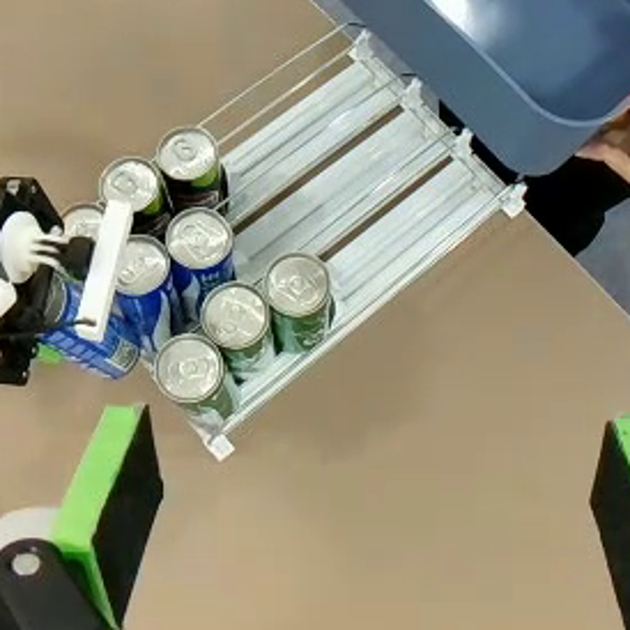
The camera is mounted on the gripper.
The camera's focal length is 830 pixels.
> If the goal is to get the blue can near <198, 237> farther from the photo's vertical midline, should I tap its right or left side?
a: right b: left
a: right
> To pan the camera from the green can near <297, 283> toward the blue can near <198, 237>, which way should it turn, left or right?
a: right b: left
b: left
